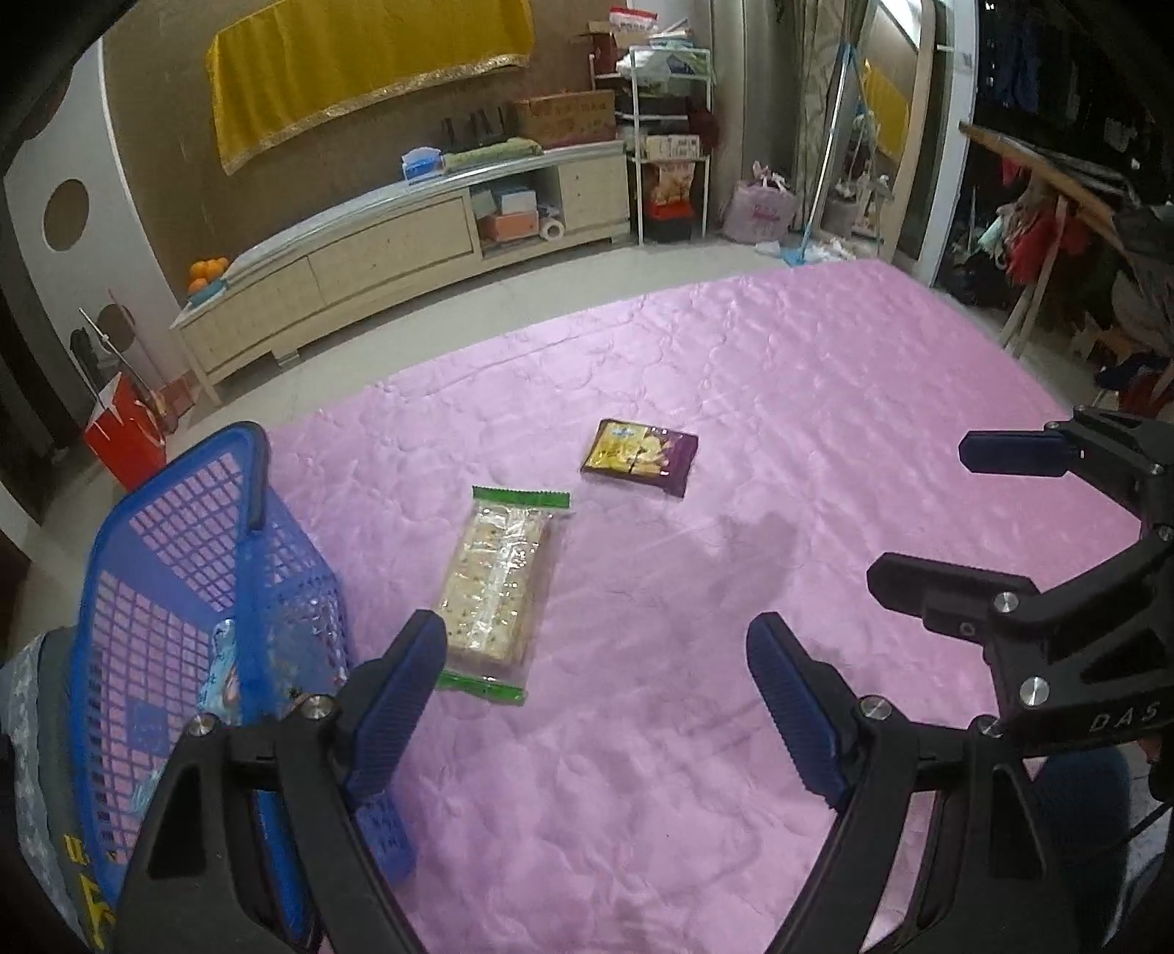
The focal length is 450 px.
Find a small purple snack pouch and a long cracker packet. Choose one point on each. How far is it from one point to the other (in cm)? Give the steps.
Small purple snack pouch: at (638, 456), depth ~ 29.0 cm
Long cracker packet: at (499, 579), depth ~ 24.0 cm
Offset across the image ~ 10.8 cm
Depth offset = 29.0 - 24.0 = 5.0 cm
Straight-line distance = sqrt(offset across the image**2 + depth offset**2) = sqrt(10.8**2 + 5.0**2) = 11.9 cm
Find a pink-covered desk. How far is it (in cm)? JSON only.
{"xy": [807, 410], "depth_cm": 32.2}
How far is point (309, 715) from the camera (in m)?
0.063
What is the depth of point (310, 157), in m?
0.975
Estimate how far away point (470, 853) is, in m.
0.157
